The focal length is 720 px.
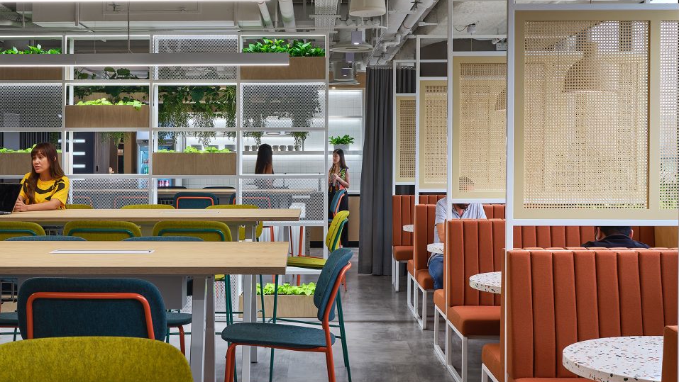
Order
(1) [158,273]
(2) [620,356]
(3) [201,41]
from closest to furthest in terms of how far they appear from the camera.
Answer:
(2) [620,356] → (1) [158,273] → (3) [201,41]

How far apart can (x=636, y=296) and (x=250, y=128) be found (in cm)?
556

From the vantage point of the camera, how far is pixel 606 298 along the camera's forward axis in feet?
10.1

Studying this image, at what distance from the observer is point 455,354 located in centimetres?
512

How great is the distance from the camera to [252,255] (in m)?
3.17

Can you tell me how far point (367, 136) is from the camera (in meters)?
9.74

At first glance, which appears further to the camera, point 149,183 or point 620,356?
point 149,183

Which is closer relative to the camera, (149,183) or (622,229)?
(622,229)

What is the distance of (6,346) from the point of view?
1550 millimetres

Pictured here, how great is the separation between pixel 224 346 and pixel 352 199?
763 cm

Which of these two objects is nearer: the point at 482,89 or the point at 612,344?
the point at 612,344

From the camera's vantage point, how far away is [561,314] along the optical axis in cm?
306

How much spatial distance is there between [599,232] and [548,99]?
2.86 feet

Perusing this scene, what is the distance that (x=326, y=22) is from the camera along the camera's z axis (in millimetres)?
9551

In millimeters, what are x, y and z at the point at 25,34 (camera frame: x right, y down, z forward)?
(-3734, -1867, 8617)

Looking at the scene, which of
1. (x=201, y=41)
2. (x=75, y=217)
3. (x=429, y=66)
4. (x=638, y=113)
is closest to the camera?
(x=638, y=113)

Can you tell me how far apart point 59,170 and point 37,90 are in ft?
10.2

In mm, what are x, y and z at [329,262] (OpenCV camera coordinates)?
(-47, 339, 3396)

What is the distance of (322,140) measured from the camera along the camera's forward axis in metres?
13.7

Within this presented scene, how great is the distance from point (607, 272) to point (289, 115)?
5357 millimetres

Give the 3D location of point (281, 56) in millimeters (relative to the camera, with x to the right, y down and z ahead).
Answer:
(-569, -1319, 7059)

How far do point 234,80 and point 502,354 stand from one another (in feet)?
18.5

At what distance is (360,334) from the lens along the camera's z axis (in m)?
5.79
